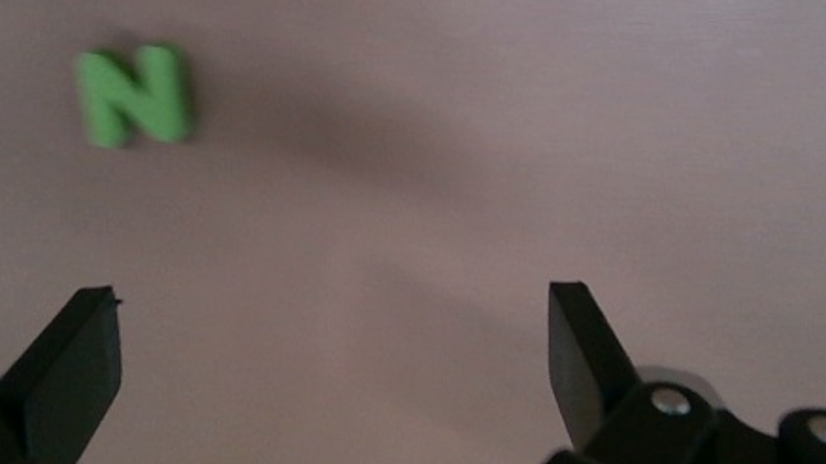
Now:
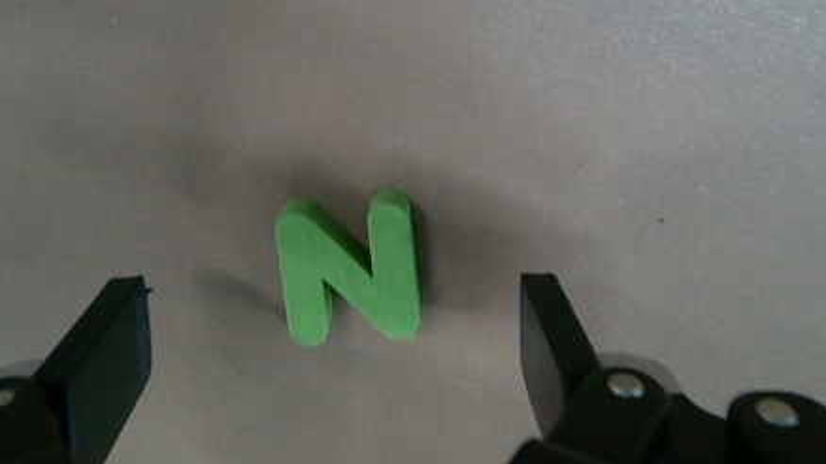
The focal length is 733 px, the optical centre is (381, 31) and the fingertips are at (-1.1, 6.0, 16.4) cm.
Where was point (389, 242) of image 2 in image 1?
[157, 72]
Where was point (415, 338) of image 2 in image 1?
[182, 143]
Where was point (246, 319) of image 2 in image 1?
[44, 116]
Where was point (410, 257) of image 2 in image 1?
[177, 87]
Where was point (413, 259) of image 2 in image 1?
[180, 89]
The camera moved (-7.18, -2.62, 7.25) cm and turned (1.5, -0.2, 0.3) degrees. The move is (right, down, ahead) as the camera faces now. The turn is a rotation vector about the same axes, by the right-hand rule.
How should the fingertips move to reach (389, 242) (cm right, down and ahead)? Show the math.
Match in image 1: (157, 72)
Lens distortion: small
With the camera's turn undone = (157, 72) rotated by (-1.5, 0.2, -0.3) degrees = (160, 92)
Parallax in x = 160 - 389 = -229 px
Pixels from centre = 160 - 381 = -221 px
Depth = (focal length · move right - pixels from centre · move ahead) / parallax = (733 · (-7.18) - (-221) · 7.25) / (-229) = (-5262.94 - (-1602.25)) / (-229) = -3660.69 / (-229) = 16.0 cm
Right of the camera = (x - centre x) · depth / focal length = (389 - 381) · 16.0 / 733 = 0.2 cm
Down from the camera = (y - centre y) · depth / focal length = (242 - 31) · 16.0 / 733 = 4.6 cm
Offset = (right, down, depth) - fingertips = (0.2, 4.6, 16.0) - (-1.1, 6.0, 16.4) = (1.3, -1.4, -0.4) cm
Between the fingers? maybe
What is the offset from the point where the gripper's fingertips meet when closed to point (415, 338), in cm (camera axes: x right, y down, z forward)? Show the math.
Match in image 1: (182, 143)
Lens distortion: small
With the camera's turn undone = (182, 143) rotated by (-1.5, 0.2, -0.3) degrees = (185, 164)
Parallax in x = 185 - 415 = -230 px
Pixels from centre = 185 - 381 = -196 px
Depth = (focal length · move right - pixels from centre · move ahead) / parallax = (733 · (-7.18) - (-196) · 7.25) / (-230) = (-5262.94 - (-1421)) / (-230) = -3841.94 / (-230) = 16.7 cm
Right of the camera = (x - centre x) · depth / focal length = (415 - 381) · 16.7 / 733 = 0.8 cm
Down from the camera = (y - centre y) · depth / focal length = (338 - 31) · 16.7 / 733 = 7.0 cm
Offset = (right, down, depth) - fingertips = (0.8, 7.0, 16.7) - (-1.1, 6.0, 16.4) = (1.9, 1.0, 0.3) cm
Between the fingers? maybe
